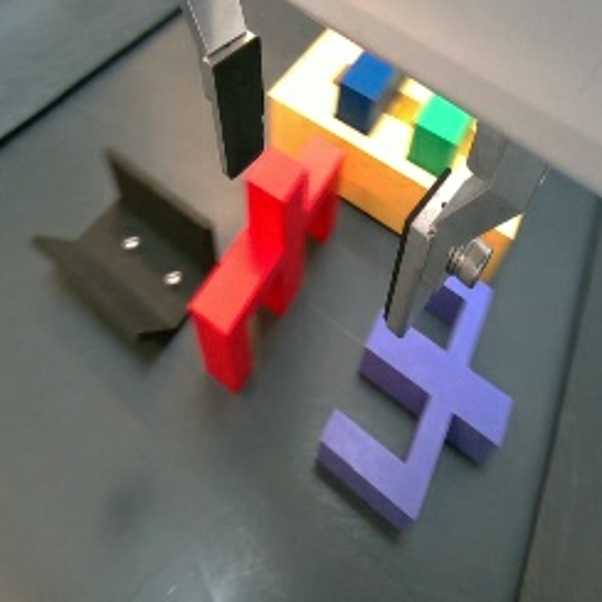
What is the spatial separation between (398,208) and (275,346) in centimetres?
14.6

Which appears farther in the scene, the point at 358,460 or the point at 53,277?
the point at 53,277

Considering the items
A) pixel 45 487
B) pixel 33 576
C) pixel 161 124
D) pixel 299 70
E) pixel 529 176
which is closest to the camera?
pixel 529 176

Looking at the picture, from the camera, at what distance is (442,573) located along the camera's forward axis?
0.803 feet

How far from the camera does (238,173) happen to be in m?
0.175

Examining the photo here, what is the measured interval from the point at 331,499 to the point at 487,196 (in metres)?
0.208

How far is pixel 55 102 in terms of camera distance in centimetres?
42.9

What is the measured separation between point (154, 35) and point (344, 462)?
47.4 centimetres

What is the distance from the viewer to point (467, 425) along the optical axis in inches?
10.23

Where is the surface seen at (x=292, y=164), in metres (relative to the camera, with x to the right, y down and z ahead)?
(-0.006, -0.068, 0.254)

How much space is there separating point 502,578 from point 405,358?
120 mm

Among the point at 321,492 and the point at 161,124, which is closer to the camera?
the point at 321,492

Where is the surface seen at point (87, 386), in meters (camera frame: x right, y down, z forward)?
(-0.162, 0.048, 0.286)

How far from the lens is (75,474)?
258 millimetres

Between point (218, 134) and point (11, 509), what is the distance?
23.6cm

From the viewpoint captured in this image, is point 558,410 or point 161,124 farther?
point 161,124

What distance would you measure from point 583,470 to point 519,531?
5.1 cm

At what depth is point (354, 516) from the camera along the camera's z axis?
257 millimetres

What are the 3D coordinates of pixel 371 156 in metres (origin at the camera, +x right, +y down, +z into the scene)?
(0.061, -0.094, 0.335)

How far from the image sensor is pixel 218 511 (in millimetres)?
253

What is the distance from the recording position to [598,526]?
0.230 m

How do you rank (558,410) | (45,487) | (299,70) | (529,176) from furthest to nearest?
(299,70) → (558,410) → (45,487) → (529,176)

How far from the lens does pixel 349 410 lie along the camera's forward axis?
0.948 ft
